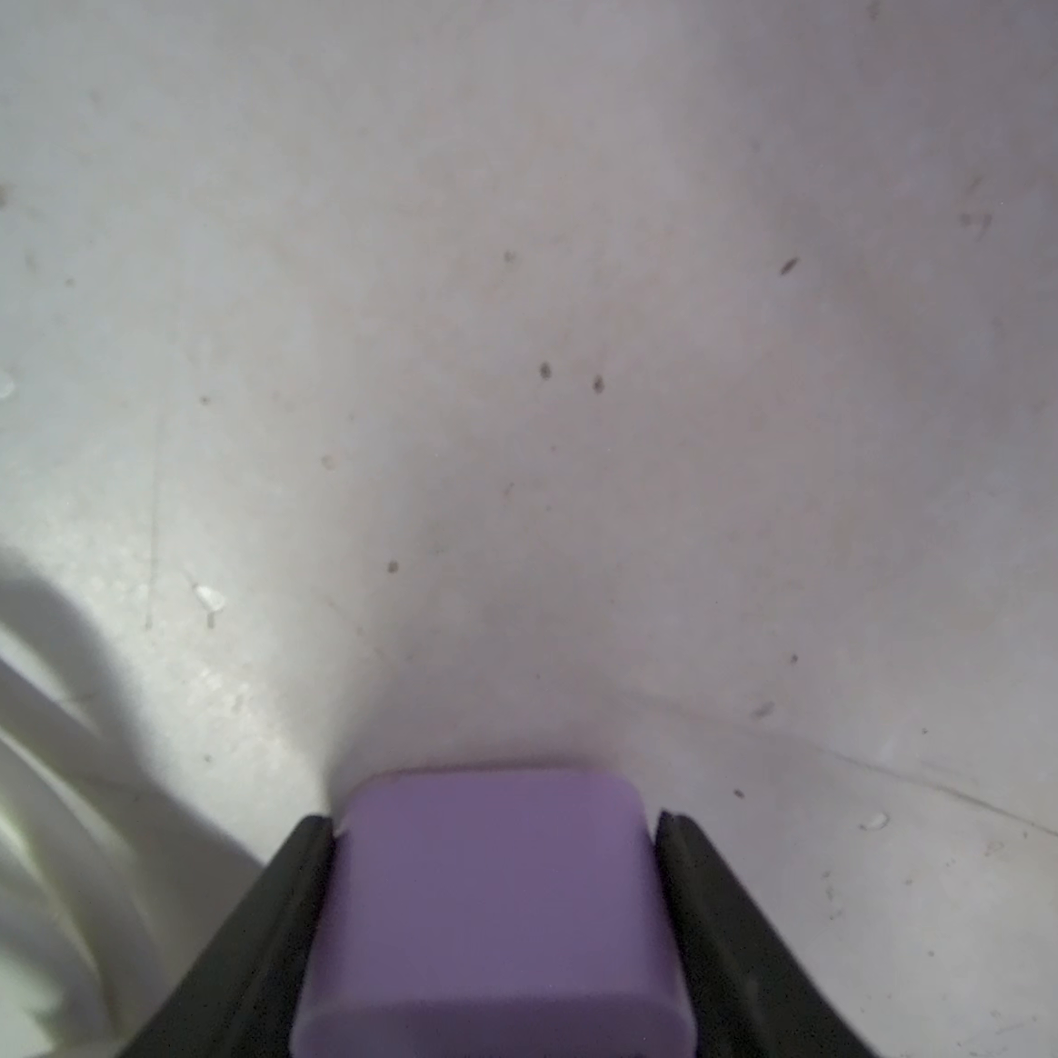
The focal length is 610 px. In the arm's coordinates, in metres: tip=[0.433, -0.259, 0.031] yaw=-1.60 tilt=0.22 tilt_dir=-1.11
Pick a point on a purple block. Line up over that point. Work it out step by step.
Purple block: pixel (493, 942)
Going straight down, the gripper lands at: (504, 850)
Offset right in the picture ≈ -0.005 m
Offset up in the picture ≈ 0.007 m, ignoring height (the point only appears below the landing spot because of the viewpoint)
Picture right, in the arm's axes = (cos(yaw), sin(yaw)) = (cos(-1.60), sin(-1.60)) = (-0.029, -1.000)
Picture up, in the arm's axes = (-sin(yaw), cos(yaw)) = (1.000, -0.029)
Move = offset right × picture right + offset up × picture up = -0.005 × (-0.029, -1.000) + 0.007 × (1.000, -0.029) = (0.007, 0.005) m
New position = tip + move = (0.433, -0.259) + (0.007, 0.005) = (0.440, -0.254) m
Distance to move = √(0.007² + 0.005²) = 0.009 m
Lined up to begin with (within 0.02 m)? 0.009 < 0.02, so yes
